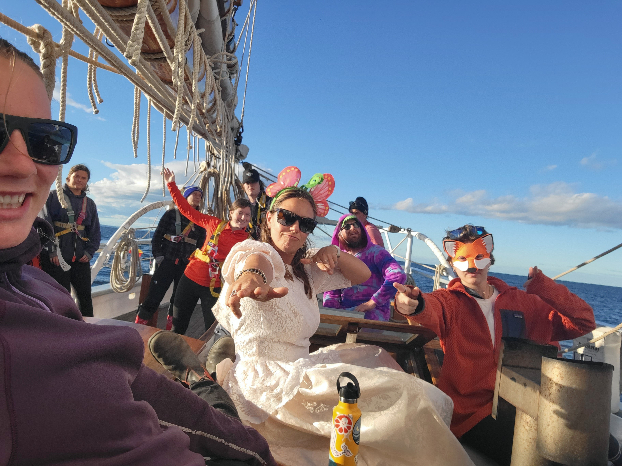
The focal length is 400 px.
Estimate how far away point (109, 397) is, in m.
0.770
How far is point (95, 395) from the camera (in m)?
0.752
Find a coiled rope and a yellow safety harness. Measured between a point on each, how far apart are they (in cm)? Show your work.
Coiled rope: pixel (122, 263), depth ~ 364.4 cm
Yellow safety harness: pixel (212, 256), depth ~ 262.4 cm
Gap in the image plane ~ 107.3 cm
Depth gap = 364.4 - 262.4 = 102.0 cm
Straight-line distance = sqrt(gap in the image plane**2 + depth gap**2) = sqrt(107.3**2 + 102.0**2) = 148.0 cm
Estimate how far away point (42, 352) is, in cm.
71.4
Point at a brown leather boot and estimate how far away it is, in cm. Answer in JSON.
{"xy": [176, 356], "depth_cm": 150.2}
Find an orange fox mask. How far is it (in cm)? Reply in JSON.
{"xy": [469, 253], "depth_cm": 174.0}
